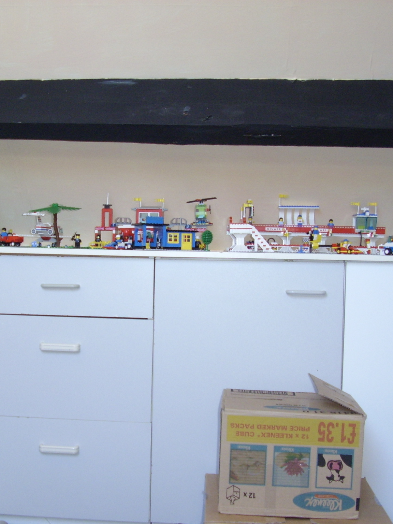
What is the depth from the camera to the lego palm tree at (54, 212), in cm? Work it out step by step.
Edges: (31, 210), (59, 247)
Physical size across the line of sight ≈ 14.1 cm
Size in pixels = sqrt((59 - 31)^2 + (247 - 210)^2) = 46 px
Focal length ≈ 610 px
Distance = focal length * physical size / size in pixels = 610 * 14.1 / 46 = 187.0 cm
